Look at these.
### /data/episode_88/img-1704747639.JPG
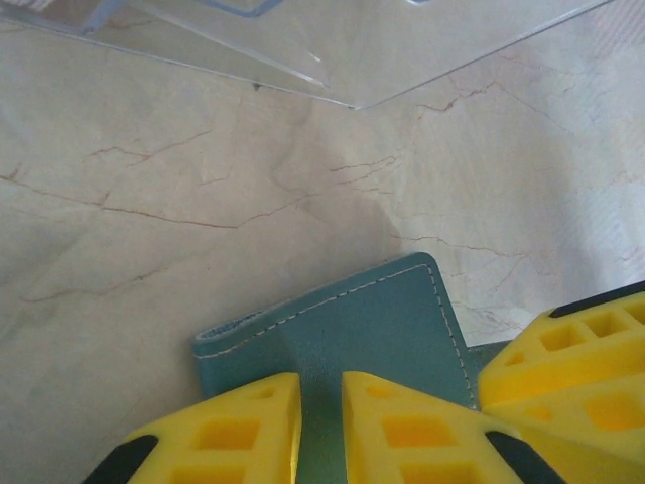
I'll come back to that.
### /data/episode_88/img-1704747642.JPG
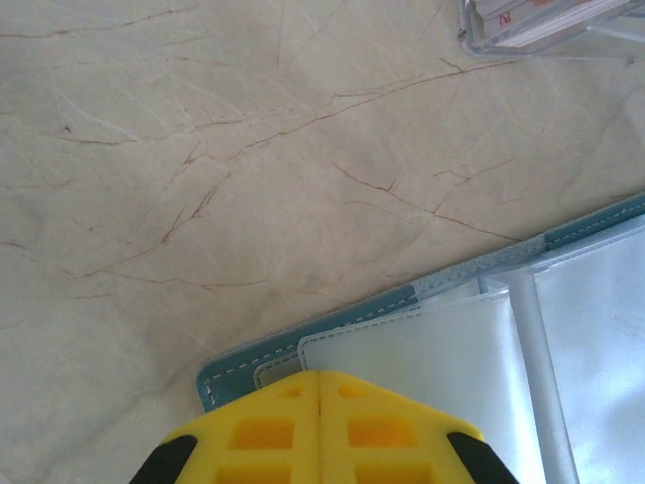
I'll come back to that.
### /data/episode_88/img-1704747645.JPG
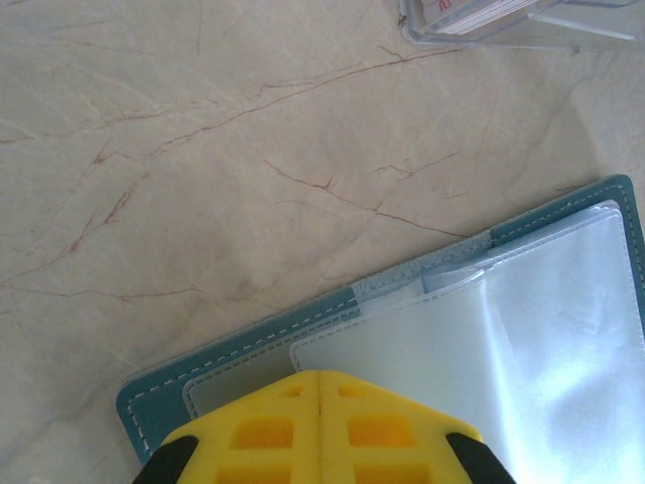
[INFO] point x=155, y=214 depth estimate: 8.5 cm
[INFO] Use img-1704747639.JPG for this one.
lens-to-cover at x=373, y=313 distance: 11.1 cm
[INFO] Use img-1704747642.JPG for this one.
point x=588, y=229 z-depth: 11.9 cm
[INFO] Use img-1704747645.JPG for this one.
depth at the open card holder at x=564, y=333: 11.4 cm
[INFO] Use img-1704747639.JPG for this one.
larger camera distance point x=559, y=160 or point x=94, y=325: point x=559, y=160
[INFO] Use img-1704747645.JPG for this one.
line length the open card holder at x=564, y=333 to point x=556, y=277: 1.7 cm
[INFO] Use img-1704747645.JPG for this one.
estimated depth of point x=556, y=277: 11.1 cm
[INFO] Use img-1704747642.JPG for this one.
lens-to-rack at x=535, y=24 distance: 9.4 cm
